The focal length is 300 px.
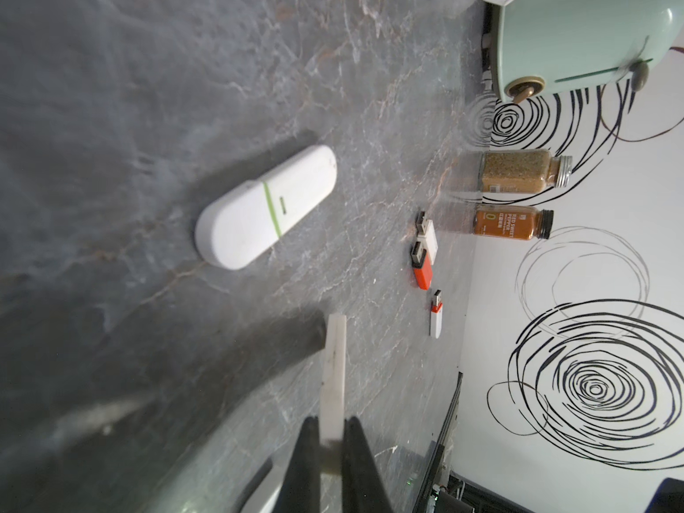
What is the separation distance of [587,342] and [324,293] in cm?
66.7

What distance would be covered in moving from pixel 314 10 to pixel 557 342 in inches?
27.89

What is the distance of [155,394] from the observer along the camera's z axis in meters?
0.069

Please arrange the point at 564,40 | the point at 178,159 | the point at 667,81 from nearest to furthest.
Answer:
the point at 178,159 < the point at 564,40 < the point at 667,81

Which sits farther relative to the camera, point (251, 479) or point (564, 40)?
point (564, 40)

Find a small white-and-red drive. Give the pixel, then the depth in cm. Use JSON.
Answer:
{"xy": [436, 315], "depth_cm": 32.2}

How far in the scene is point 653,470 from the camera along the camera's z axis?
56.8cm

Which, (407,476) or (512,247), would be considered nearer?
(407,476)

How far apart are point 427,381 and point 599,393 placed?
1.508 feet

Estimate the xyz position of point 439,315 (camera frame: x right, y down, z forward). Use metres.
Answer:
(0.106, 0.061, 0.329)

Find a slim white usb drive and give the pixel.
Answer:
(333, 361)

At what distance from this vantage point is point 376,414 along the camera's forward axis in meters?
0.216

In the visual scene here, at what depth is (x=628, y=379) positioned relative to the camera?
561 millimetres

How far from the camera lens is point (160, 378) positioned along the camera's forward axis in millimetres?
70

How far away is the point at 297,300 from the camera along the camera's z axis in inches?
4.45

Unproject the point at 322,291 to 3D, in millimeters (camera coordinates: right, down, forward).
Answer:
(-9, 14, 128)

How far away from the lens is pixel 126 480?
0.065 meters

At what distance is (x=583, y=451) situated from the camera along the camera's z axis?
2.025 ft

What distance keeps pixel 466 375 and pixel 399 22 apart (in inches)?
28.15
